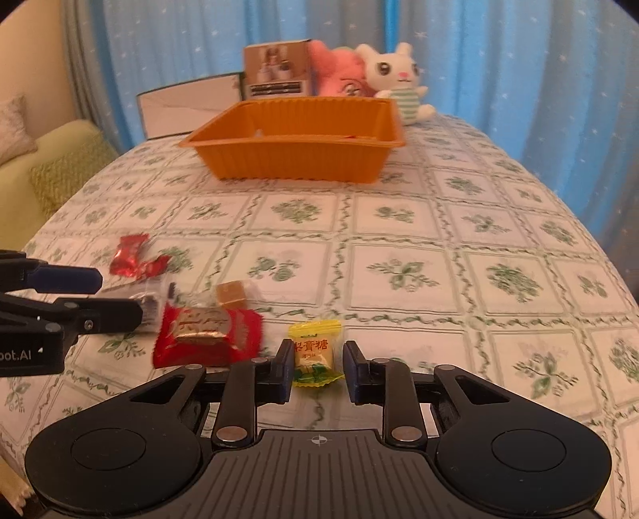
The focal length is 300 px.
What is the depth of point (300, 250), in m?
0.25
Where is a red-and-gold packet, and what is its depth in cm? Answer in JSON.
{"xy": [208, 335], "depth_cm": 15.5}
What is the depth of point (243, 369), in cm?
8.5
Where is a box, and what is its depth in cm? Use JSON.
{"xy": [277, 69], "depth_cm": 49.9}
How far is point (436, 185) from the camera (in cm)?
33.7
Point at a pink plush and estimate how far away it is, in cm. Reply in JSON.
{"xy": [340, 76], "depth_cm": 51.0}
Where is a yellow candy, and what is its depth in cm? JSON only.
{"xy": [315, 351], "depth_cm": 13.9}
